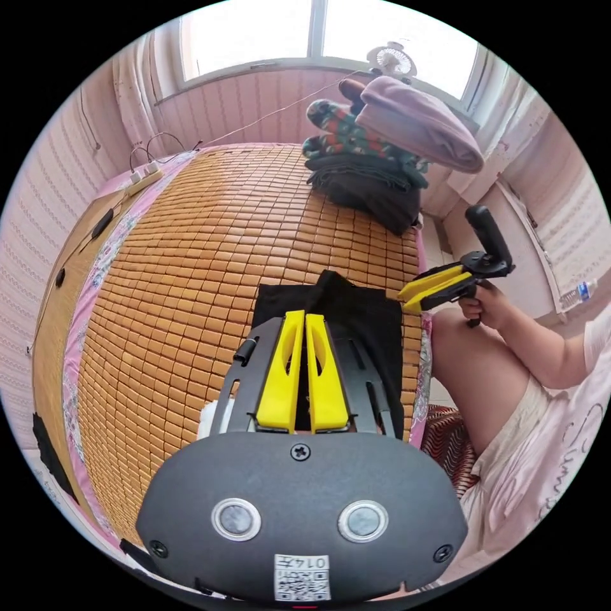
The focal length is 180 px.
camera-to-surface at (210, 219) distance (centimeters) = 37.6
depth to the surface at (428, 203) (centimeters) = 112.2
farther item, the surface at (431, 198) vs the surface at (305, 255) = surface at (431, 198)
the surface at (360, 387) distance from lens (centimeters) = 7.2
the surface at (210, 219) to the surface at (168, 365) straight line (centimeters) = 34.9
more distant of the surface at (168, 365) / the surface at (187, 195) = surface at (187, 195)
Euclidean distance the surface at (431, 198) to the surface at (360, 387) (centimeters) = 169.4
